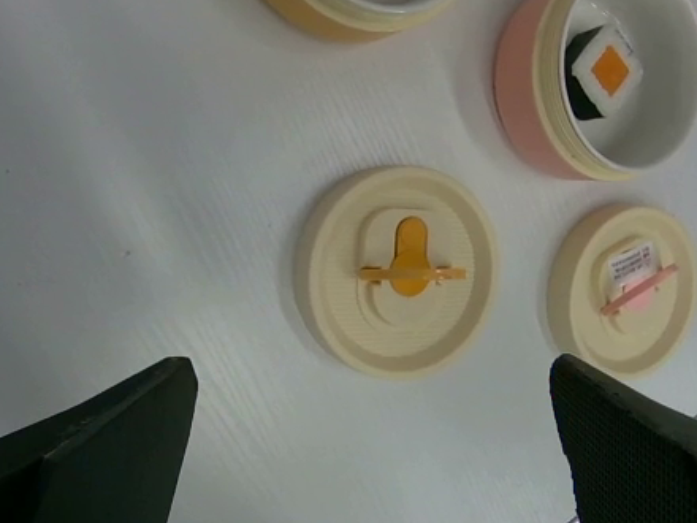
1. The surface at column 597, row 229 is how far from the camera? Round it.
38 centimetres
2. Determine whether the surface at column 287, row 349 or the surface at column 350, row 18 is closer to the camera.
the surface at column 350, row 18
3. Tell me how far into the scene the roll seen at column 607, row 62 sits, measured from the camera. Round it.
34 centimetres
